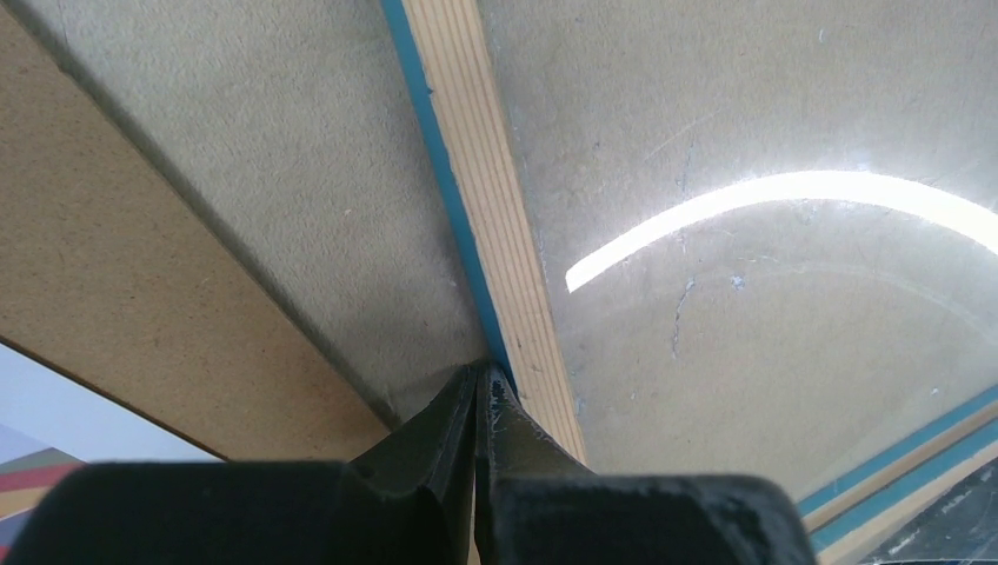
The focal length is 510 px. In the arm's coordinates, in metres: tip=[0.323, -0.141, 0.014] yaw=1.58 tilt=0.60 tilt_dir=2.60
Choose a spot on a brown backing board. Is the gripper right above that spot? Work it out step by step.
Brown backing board: at (106, 271)
Spot straight below the gripper: (477, 369)
Offset right in the picture ~ -0.083 m
Offset up in the picture ~ 0.040 m
Picture right, in the arm's axes = (cos(yaw), sin(yaw)) = (cos(1.58), sin(1.58)) = (-0.009, 1.000)
Picture up, in the arm's axes = (-sin(yaw), cos(yaw)) = (-1.000, -0.009)
Move = offset right * picture right + offset up * picture up = -0.083 * (-0.009, 1.000) + 0.040 * (-1.000, -0.009) = (-0.039, -0.083) m
Goal = tip + move = (0.323, -0.141) + (-0.039, -0.083) = (0.284, -0.224) m
Length of the move = sqrt((-0.039)**2 + (-0.083)**2) = 0.092 m
Lined up (within 0.02 m)? 0.092 >= 0.02, so no
